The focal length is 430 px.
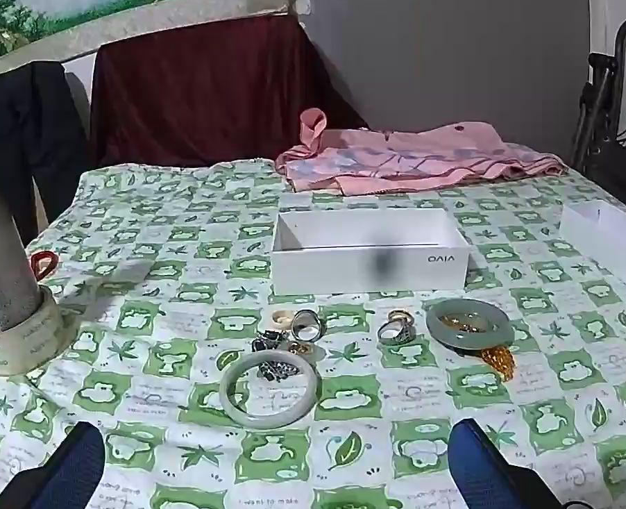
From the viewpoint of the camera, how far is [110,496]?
0.669 feet

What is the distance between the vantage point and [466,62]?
3.038 ft

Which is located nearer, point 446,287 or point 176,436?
point 176,436

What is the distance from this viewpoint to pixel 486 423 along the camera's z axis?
0.250m

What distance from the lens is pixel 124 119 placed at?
778 mm

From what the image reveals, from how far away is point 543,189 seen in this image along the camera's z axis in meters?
0.646

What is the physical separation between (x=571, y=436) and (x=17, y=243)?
1.505 feet

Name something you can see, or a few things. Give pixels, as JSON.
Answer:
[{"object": "white vivo box", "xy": [369, 247]}, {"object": "darker green bangle", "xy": [468, 324]}, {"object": "pale jade bangle", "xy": [269, 390]}]

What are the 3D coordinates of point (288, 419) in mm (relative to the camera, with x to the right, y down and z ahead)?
(-15, 106, 261)

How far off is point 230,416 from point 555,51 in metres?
1.133

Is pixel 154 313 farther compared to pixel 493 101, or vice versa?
pixel 493 101

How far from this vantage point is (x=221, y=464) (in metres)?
0.228

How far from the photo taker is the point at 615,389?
262 millimetres

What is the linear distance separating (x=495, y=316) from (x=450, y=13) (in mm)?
849

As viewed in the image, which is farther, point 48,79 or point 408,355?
point 48,79

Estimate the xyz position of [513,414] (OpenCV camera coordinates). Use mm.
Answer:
(140, 104, 255)

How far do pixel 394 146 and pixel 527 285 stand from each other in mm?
540

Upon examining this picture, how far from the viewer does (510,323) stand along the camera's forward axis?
341 mm
